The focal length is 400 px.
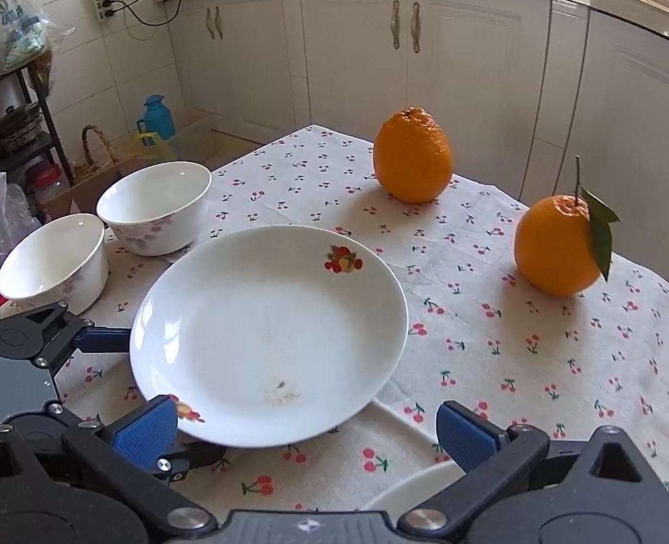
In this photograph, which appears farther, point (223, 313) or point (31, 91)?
point (31, 91)

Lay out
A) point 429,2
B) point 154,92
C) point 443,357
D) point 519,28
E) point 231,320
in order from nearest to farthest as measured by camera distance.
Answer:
point 443,357, point 231,320, point 519,28, point 429,2, point 154,92

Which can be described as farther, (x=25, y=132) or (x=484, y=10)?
(x=25, y=132)

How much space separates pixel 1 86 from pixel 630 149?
2.039 meters

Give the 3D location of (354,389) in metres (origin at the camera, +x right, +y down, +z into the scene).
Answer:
(0.012, 0.068, 0.228)

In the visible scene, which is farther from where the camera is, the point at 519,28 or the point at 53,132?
the point at 53,132

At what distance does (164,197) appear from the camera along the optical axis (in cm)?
37.7

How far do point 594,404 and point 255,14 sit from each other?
145.6cm

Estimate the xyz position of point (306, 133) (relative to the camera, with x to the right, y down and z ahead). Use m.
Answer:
(-0.037, -0.192, 0.535)

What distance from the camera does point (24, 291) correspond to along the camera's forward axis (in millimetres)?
282

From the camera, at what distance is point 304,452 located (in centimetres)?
21.5

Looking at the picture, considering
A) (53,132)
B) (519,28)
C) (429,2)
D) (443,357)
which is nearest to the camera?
(443,357)

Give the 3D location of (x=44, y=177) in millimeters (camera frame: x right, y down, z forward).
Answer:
(-1048, -376, 1176)

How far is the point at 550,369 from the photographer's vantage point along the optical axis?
253 millimetres

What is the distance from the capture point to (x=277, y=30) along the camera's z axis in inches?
46.55

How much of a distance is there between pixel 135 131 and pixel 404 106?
1.264m

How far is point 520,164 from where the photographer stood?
92.9 cm

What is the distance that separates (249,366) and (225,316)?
51 mm

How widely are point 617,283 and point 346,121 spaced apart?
42.19 inches

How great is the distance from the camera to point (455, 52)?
34.36 inches

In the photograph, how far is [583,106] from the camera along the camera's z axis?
0.729m

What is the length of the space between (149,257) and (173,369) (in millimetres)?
141

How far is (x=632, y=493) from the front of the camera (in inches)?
1.97
